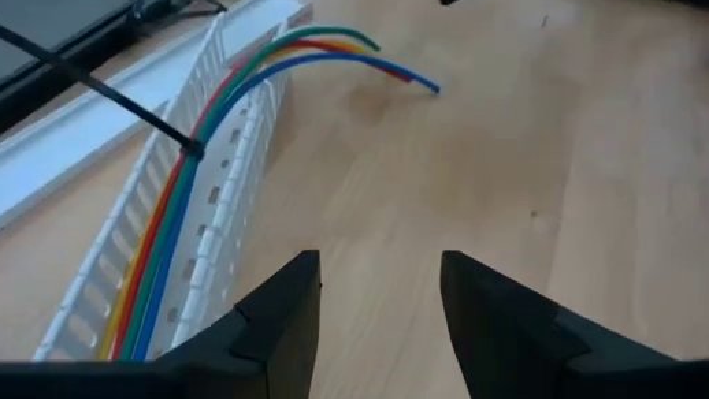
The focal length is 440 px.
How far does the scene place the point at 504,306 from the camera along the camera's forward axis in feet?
0.250

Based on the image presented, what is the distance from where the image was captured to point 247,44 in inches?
14.06

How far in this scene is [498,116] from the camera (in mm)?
326

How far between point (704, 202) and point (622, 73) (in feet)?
0.459

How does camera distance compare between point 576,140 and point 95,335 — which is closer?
point 95,335

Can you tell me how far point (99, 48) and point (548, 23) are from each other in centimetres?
39.1

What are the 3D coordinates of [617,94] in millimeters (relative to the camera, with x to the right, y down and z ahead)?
(210, -84, 354)

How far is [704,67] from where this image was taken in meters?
0.389

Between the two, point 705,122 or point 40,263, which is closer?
point 40,263

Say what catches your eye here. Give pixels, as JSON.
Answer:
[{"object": "black ziptie", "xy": [193, 146]}, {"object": "white slotted duct", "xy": [226, 183]}]

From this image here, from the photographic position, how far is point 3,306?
0.209 metres

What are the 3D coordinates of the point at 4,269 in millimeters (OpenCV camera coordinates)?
(-180, 36, 222)

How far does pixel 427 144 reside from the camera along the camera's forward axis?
30.3 cm

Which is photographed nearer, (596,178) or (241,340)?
(241,340)

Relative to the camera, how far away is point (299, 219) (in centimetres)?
25.5

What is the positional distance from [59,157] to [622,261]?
0.341m

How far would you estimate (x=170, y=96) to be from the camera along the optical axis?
1.030 feet

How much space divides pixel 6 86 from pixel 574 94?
0.409m
